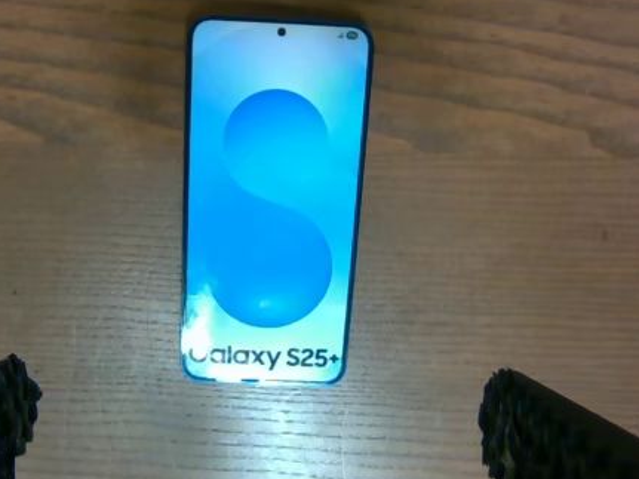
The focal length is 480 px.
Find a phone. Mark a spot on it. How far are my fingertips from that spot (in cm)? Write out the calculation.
Where the fingertips would meet: at (252, 399), depth ≈ 9.5 cm
Phone: at (277, 70), depth ≈ 19.3 cm
Forward = object depth - fingertip depth = 19.3 - 9.5 = 9.8 cm
Right of the fingertips ≈ 0.9 cm
Down from the fingertips ≈ -9.7 cm
Distance = sqrt(forward^2 + right^2 + down^2) = sqrt(9.8^2 + 0.9^2 + (-9.7)^2) = 13.8 cm
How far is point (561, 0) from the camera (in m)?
0.200
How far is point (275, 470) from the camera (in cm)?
23.7
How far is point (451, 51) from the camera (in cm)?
20.2
